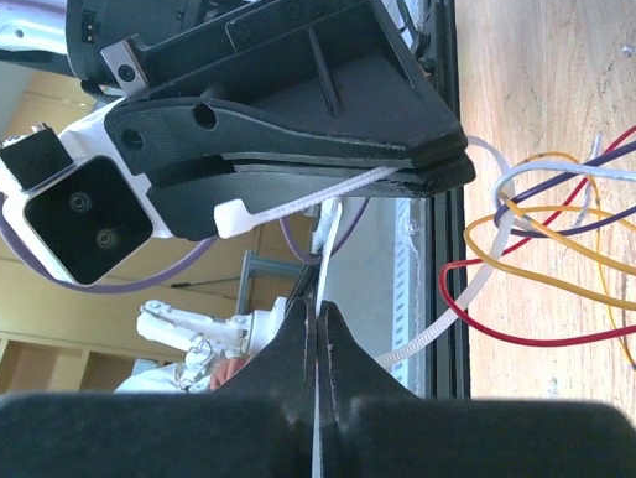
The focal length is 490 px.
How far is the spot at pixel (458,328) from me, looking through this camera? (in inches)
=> 13.1in
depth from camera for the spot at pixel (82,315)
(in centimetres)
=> 308.8cm
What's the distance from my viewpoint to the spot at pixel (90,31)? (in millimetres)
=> 226mm
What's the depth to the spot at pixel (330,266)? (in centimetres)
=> 78.8cm
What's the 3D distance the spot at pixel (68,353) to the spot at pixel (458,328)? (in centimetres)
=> 327.9cm
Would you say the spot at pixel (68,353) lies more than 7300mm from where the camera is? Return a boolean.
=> false
